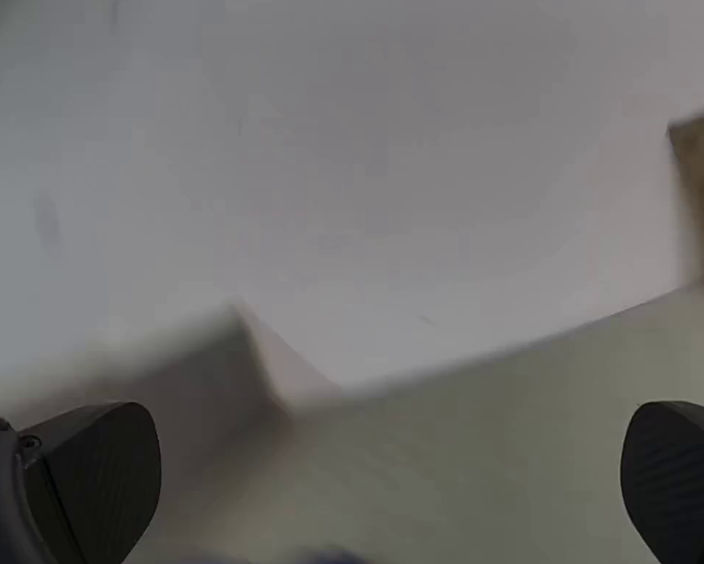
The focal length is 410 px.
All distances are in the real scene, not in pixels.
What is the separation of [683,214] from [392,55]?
1.040 m

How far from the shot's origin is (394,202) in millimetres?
1236

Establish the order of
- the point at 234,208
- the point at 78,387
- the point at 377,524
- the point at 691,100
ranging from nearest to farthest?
the point at 377,524
the point at 78,387
the point at 691,100
the point at 234,208

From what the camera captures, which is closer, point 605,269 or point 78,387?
point 78,387

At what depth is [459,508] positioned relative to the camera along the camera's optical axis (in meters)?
0.557

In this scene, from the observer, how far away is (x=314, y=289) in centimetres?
137.4

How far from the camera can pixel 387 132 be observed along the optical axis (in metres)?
1.200

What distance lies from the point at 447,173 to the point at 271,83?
674mm

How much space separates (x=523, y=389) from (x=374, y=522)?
1.469 feet

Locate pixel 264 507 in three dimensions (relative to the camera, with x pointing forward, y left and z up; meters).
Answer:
(0.732, 0.173, -0.440)

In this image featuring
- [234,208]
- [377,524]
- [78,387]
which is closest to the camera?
[377,524]

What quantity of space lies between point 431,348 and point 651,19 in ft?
4.158

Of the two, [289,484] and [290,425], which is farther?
[290,425]

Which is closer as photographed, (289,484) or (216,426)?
(289,484)

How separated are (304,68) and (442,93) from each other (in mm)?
470

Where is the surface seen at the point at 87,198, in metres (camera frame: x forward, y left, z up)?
(1.650, 1.227, 0.335)

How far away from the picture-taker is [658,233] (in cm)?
100.7

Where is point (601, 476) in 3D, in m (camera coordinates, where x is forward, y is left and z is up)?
(0.480, -0.338, -0.290)

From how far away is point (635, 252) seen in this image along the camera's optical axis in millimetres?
1040

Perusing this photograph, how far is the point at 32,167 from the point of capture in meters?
1.768

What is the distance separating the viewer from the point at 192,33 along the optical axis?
1.340 meters

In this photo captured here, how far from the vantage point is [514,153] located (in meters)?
1.100

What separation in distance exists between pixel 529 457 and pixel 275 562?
43.4 cm
